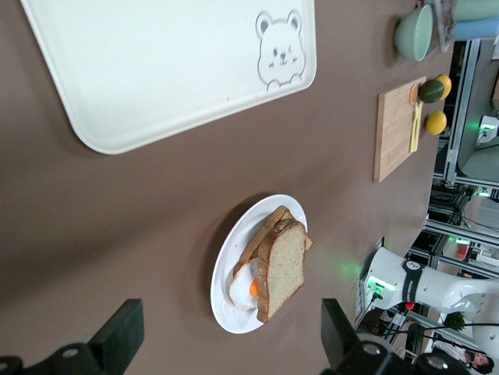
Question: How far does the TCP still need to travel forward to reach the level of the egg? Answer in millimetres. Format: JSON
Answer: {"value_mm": 273}

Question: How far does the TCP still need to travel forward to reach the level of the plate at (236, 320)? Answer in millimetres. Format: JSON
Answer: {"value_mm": 280}

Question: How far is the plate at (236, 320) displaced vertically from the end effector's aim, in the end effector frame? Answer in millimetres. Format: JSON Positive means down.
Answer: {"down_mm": 160}

